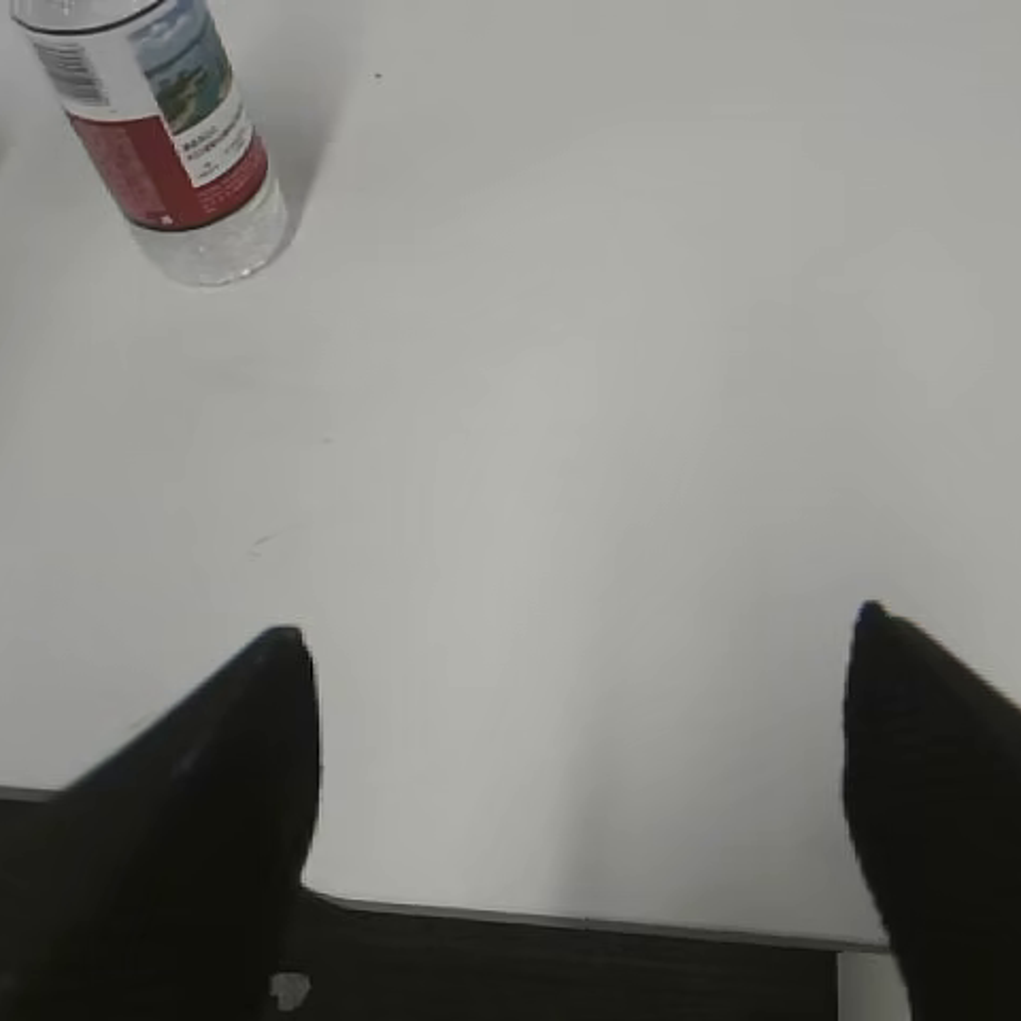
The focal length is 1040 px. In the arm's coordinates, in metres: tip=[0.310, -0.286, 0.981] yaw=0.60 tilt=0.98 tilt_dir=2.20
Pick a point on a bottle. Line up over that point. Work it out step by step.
Bottle: pixel (139, 69)
Spot straight below the gripper: (607, 952)
Offset right in the picture ≈ -0.153 m
Offset up in the picture ≈ 0.273 m
Picture right, in the arm's axes = (cos(yaw), sin(yaw)) = (cos(0.60), sin(0.60)) = (0.825, 0.565)
Picture up, in the arm's axes = (-sin(yaw), cos(yaw)) = (-0.565, 0.825)
Move = offset right × picture right + offset up × picture up = -0.153 × (0.825, 0.565) + 0.273 × (-0.565, 0.825) = (-0.280, 0.139) m
Target = tip + move = (0.310, -0.286) + (-0.280, 0.139) = (0.030, -0.147) m
Length of the move = √((-0.280)² + 0.139²) = 0.313 m
Lined up before moving (within 0.02 m)? 0.313 ≥ 0.02, so no
